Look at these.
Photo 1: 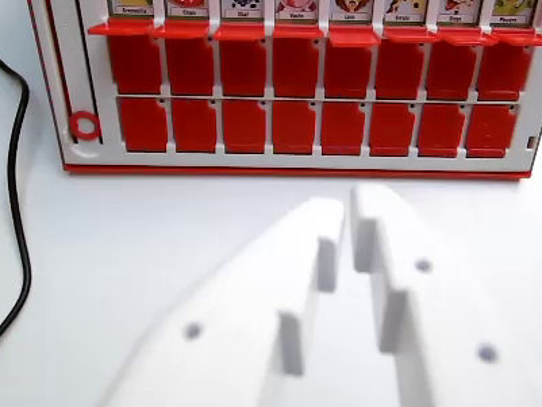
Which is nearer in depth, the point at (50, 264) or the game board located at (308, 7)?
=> game board located at (308, 7)
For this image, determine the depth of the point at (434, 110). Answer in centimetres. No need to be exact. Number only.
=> 29
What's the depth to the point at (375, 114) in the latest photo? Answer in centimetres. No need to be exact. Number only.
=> 29
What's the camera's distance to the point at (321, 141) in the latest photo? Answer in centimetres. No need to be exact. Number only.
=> 30
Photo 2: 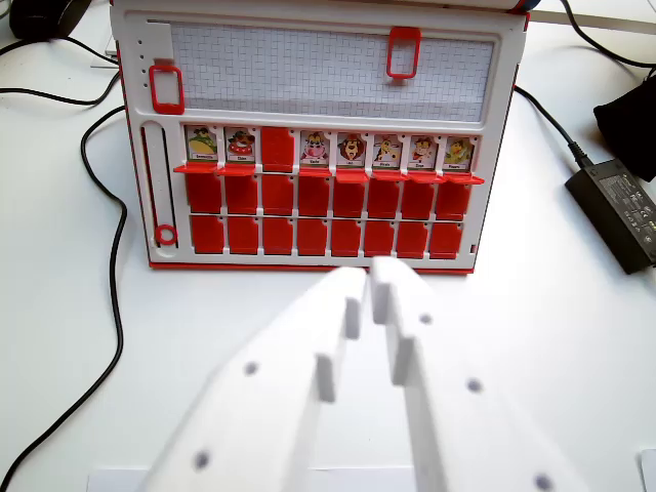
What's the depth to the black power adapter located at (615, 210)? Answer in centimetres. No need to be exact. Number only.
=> 37
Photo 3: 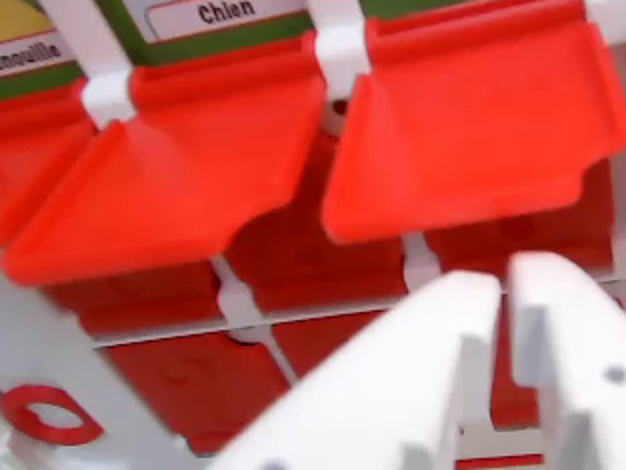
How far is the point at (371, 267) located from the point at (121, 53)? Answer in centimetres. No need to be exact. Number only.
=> 5
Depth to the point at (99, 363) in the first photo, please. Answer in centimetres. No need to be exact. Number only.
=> 29
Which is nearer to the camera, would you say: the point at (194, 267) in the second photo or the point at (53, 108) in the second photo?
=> point at (194, 267) in the second photo
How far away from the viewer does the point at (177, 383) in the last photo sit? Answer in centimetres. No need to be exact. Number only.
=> 14
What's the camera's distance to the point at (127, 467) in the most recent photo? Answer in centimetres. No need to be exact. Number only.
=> 16
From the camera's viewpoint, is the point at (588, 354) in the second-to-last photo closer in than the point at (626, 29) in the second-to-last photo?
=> yes
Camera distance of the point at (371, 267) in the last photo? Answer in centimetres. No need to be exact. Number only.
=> 11
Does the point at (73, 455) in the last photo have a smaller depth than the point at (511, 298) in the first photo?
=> yes
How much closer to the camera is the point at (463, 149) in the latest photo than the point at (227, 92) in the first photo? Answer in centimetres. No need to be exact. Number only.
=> 22
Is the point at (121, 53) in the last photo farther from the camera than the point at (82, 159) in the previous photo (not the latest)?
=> no
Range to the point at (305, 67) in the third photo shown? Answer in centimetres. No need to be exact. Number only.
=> 8
